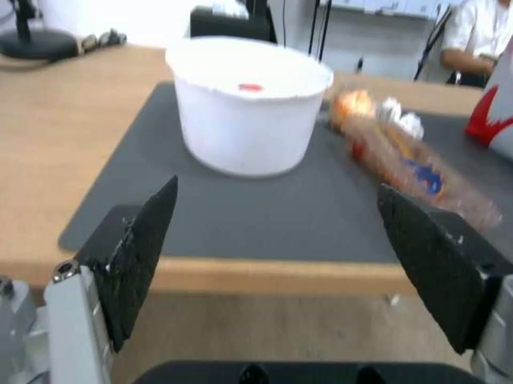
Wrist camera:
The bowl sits 29 cm from the camera.
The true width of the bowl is 18 cm.
